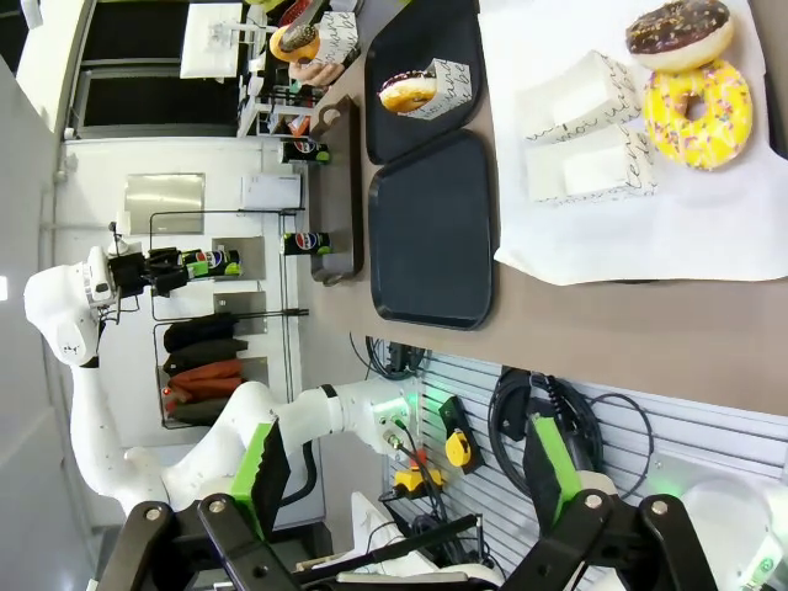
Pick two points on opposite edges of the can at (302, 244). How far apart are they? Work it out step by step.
True size ≈ 11.7 cm
Edges: (281, 244), (330, 244)
Apparent size = 330 - 281 = 49 px
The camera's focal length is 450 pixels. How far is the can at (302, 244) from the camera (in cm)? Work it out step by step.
Distance from the camera = focal length · true size / apparent size = 450 · 11.7 / 49 = 107.4 cm
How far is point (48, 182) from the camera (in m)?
2.968
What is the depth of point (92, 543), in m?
3.802
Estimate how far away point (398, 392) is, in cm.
104.7
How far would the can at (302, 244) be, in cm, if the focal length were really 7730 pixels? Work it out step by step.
Distance from the camera = focal length · true size / apparent size = 7730 · 11.7 / 49 = 1845.7 cm
